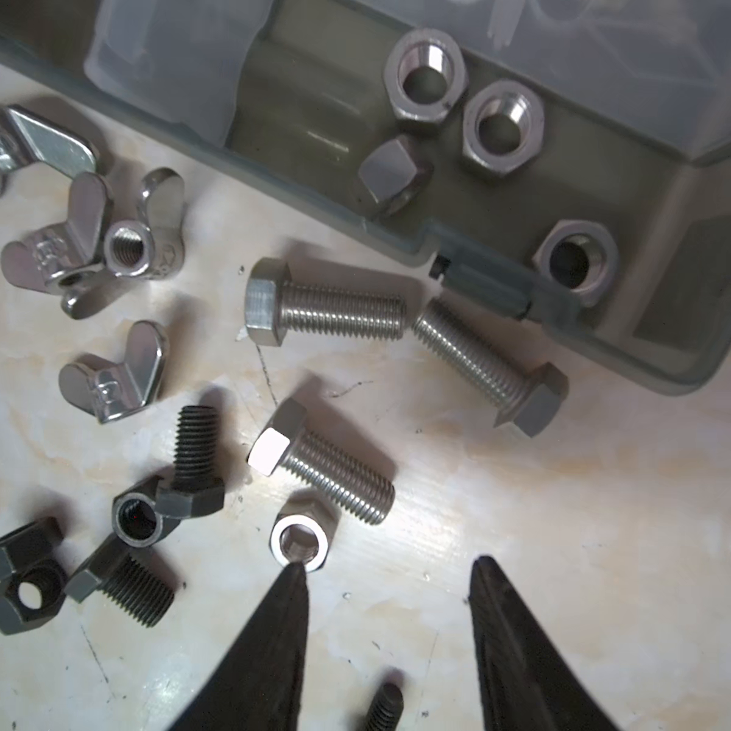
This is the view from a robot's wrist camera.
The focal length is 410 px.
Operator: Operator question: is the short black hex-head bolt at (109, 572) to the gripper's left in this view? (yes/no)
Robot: yes
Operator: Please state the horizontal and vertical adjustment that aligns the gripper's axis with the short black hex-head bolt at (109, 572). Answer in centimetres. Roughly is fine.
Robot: left 10; down 4
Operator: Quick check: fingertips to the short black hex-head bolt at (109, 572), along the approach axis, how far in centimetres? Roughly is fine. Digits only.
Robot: 4
